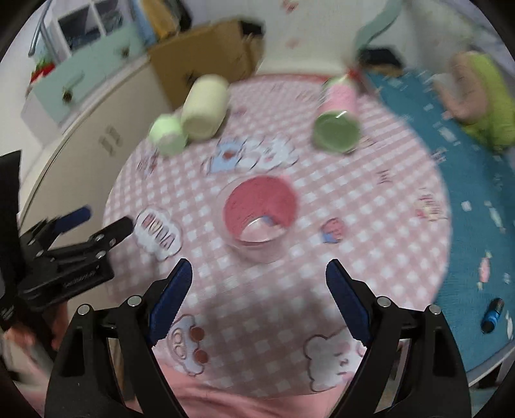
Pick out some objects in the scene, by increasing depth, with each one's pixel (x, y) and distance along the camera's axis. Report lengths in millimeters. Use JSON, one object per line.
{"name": "light green cup", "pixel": [337, 130], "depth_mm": 226}
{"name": "light green cup", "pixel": [166, 133], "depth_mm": 275}
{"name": "cardboard box", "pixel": [220, 49], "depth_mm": 712}

